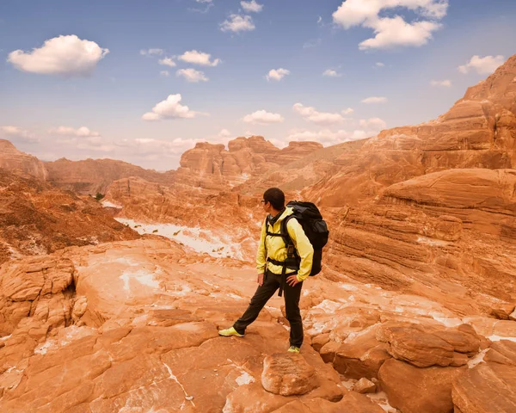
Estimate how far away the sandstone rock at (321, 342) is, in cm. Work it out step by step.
Endpoints: (328, 333), (313, 349)
Physical size ~ 33.8 cm
Size in pixels = sqrt((328 - 313)**2 + (349 - 333)**2) = 22 px
Focal length ~ 290 px
Distance from the camera = focal length * physical size / size in pixels = 290 * 33.8 / 22 = 445.5 cm
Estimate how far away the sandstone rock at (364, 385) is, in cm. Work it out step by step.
Endpoints: (352, 386), (377, 386)
Physical size ~ 27.8 cm
Size in pixels = 377 - 352 = 25 px
Distance from the camera = focal length * physical size / size in pixels = 290 * 27.8 / 25 = 322.5 cm
